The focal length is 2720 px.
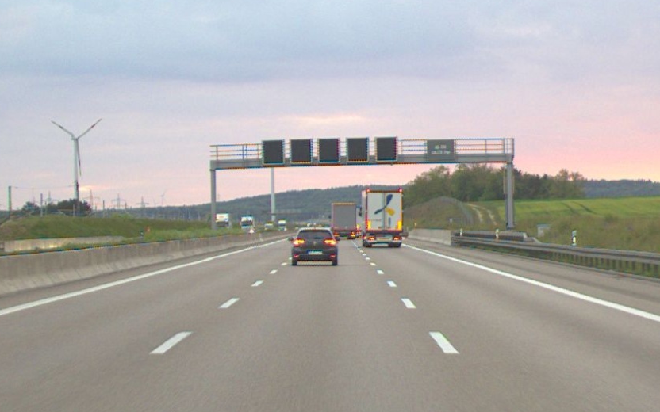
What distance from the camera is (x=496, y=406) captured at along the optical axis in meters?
21.8

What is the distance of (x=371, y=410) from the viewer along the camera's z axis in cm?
2136

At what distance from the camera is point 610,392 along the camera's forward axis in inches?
936

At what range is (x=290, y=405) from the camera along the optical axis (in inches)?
867
